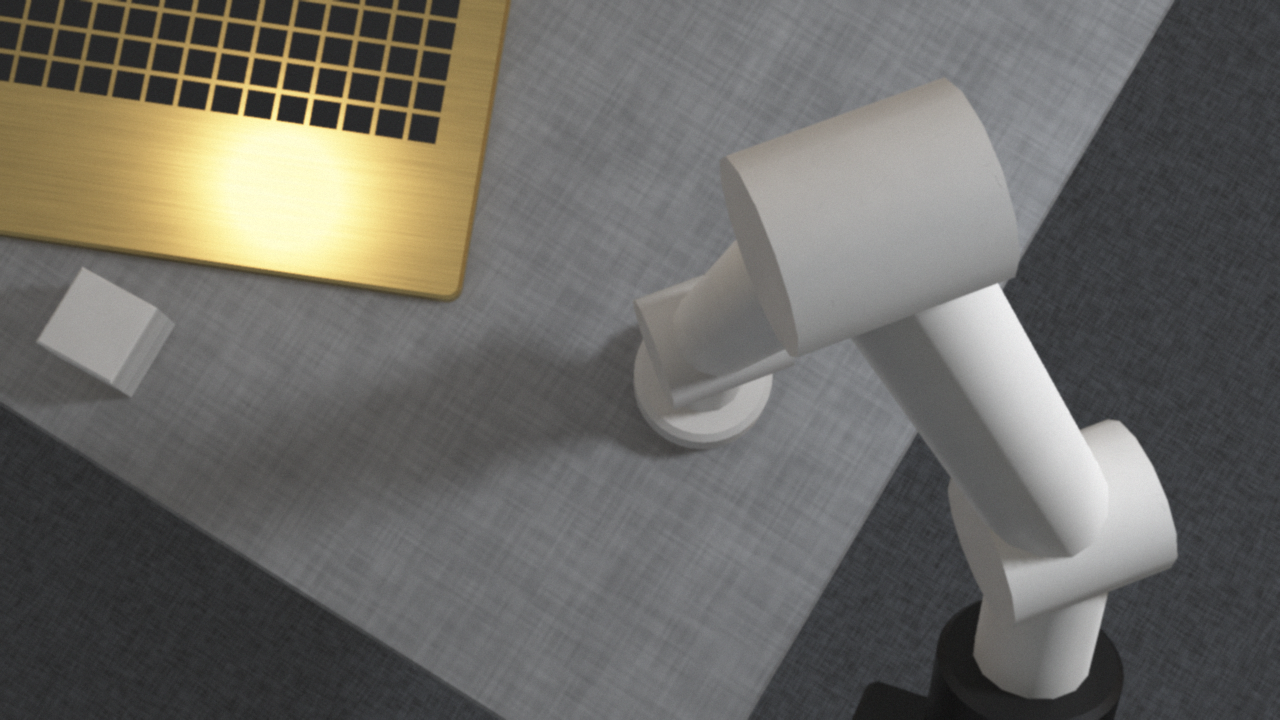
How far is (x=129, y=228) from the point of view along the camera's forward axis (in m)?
1.109

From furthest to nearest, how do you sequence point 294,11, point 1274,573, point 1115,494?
1. point 1274,573
2. point 294,11
3. point 1115,494

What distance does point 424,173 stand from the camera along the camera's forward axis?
111.7 cm

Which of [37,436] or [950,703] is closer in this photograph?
[950,703]

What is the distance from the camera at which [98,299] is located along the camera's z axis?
1065mm

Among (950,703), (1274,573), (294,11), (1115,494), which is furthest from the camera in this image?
(1274,573)

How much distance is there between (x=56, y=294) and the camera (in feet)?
3.656

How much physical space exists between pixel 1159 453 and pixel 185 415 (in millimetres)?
1024

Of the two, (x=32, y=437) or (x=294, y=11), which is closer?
(x=294, y=11)

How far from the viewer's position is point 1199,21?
1891 mm

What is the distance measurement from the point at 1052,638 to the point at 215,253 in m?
0.572

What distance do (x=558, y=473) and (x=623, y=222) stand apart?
0.489ft

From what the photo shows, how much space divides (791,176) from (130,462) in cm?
68.2

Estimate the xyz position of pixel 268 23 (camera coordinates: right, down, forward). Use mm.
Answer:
(-214, -194, 1132)

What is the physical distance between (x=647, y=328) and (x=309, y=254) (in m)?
0.255

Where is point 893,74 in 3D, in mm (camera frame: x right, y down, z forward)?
(147, -166, 1143)

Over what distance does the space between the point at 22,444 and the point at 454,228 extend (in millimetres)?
846

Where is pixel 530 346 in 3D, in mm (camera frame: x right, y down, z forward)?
(-62, -8, 1112)

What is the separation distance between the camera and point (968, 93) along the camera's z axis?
3.746 ft

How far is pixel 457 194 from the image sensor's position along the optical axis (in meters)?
1.115

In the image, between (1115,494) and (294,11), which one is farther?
(294,11)

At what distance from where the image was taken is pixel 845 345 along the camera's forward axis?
1114 millimetres

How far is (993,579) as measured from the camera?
70.9 centimetres
